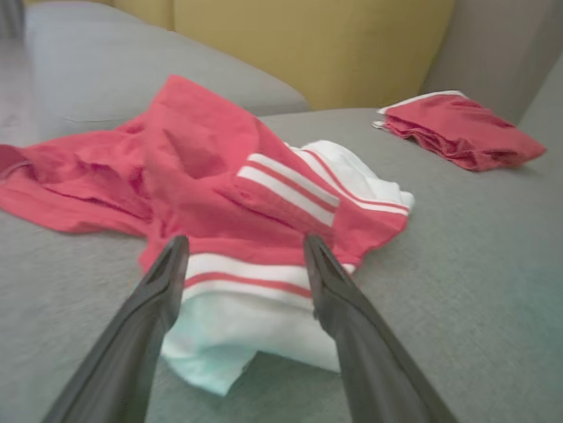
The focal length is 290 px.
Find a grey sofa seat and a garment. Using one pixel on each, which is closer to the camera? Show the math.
Grey sofa seat: pixel (494, 286), depth: about 20.1 cm
Garment: pixel (441, 119), depth: about 39.0 cm
Comparison: 20.1 < 39.0
Answer: grey sofa seat
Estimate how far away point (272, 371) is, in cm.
13.7
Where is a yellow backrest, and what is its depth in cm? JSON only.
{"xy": [347, 44], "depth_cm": 62.7}
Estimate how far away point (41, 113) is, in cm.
52.0
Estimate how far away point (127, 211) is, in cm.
19.7
